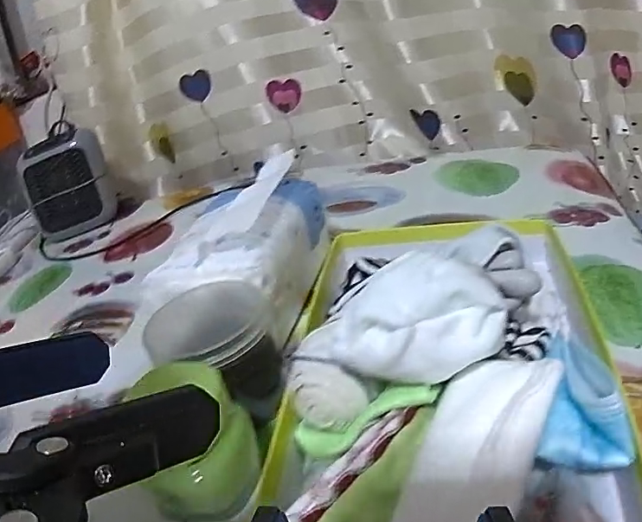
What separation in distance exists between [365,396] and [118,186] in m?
0.659

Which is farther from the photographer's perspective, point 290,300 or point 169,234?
point 169,234

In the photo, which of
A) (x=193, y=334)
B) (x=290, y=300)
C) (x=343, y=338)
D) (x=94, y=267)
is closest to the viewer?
(x=343, y=338)

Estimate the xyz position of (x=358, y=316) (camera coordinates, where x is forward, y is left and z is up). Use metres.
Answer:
(0.198, -0.014, -0.021)

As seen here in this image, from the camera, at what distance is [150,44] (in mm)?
695

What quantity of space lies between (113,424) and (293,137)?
0.663 m

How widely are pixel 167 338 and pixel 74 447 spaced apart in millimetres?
167

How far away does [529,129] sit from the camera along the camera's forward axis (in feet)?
2.282

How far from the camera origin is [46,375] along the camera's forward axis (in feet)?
0.536

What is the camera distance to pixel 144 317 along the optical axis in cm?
41.2

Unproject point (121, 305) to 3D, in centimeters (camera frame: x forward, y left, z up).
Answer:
(44.1, 17.3, -3.2)

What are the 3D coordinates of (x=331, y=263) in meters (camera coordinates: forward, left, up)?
(0.357, -0.007, -0.002)

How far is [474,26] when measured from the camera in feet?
2.113

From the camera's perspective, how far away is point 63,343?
16.8 cm

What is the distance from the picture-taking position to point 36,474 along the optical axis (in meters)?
0.086

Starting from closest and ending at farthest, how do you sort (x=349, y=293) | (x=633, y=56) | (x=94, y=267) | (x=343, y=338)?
(x=343, y=338) → (x=349, y=293) → (x=94, y=267) → (x=633, y=56)

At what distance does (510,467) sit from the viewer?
15.4 centimetres

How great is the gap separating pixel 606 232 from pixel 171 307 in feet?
1.065

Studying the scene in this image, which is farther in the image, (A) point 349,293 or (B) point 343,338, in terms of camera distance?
(A) point 349,293

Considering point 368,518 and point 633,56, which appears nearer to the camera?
point 368,518

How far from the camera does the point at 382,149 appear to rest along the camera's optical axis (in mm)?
762

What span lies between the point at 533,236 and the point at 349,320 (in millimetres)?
210
